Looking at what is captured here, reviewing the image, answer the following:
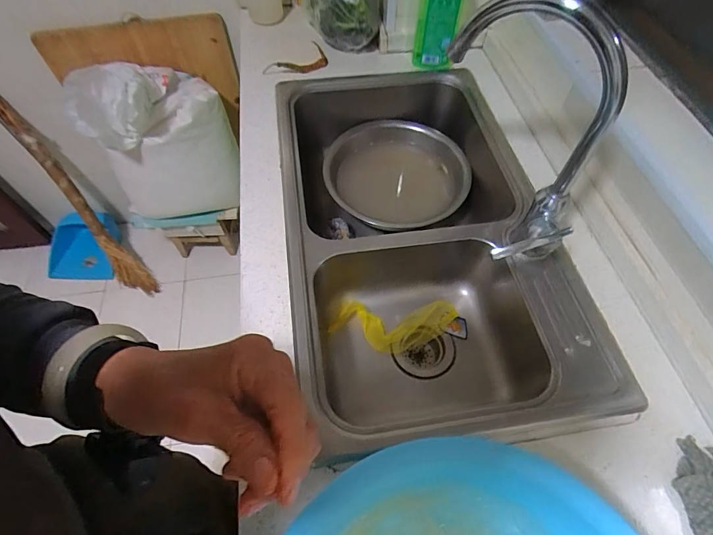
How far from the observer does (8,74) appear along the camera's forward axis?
102.9 centimetres

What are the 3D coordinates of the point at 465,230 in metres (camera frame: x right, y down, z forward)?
(0.182, -0.061, 0.653)

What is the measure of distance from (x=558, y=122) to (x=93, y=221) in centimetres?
145.2

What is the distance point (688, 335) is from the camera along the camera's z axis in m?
0.52

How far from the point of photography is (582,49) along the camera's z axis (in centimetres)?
62.7

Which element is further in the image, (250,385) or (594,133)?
(594,133)

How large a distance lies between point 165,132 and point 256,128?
392mm

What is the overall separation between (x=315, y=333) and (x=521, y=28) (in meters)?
0.82

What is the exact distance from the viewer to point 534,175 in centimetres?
78.4

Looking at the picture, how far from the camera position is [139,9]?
96.8cm

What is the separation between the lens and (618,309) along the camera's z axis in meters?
0.57

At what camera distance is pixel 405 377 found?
2.162 ft

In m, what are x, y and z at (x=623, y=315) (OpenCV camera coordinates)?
(0.387, 0.070, 0.566)

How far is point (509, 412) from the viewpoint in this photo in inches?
19.34

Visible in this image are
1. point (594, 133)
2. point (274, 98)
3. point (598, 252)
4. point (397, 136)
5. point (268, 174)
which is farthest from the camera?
point (397, 136)

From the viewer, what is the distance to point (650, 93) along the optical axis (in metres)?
0.62

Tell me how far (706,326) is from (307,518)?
1.764 ft

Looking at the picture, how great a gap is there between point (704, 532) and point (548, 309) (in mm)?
290

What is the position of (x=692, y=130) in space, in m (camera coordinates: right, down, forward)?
(0.463, -0.189, 0.537)

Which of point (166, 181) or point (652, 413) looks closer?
point (652, 413)

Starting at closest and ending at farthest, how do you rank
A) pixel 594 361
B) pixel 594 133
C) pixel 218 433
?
1. pixel 218 433
2. pixel 594 133
3. pixel 594 361

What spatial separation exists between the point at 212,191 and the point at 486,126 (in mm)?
822

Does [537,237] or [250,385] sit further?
[537,237]
